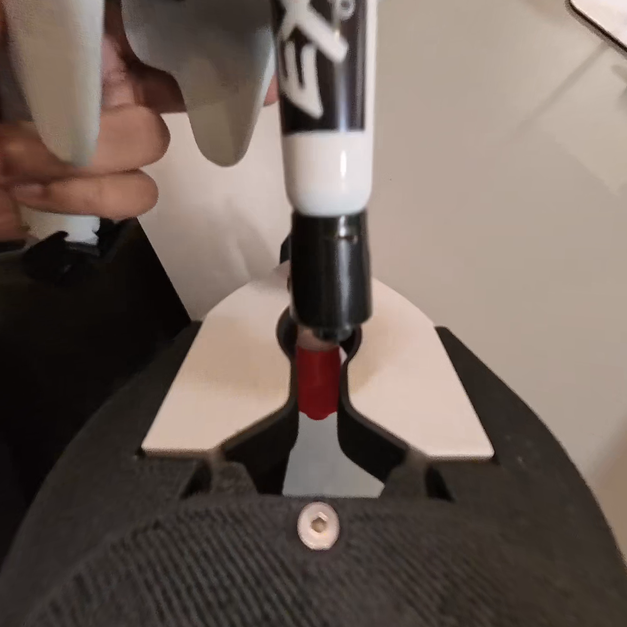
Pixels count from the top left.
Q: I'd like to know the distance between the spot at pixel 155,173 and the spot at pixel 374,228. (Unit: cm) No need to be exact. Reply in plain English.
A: About 16cm, straight-line.
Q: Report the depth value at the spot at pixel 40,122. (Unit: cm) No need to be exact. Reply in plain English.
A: It's about 7cm away.
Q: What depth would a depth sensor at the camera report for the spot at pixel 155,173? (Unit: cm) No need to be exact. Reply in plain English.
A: Roughly 24cm.
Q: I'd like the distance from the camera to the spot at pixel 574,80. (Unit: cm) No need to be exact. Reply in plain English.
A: That's 29cm.
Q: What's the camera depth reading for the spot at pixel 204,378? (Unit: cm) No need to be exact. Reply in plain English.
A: 8cm or so.
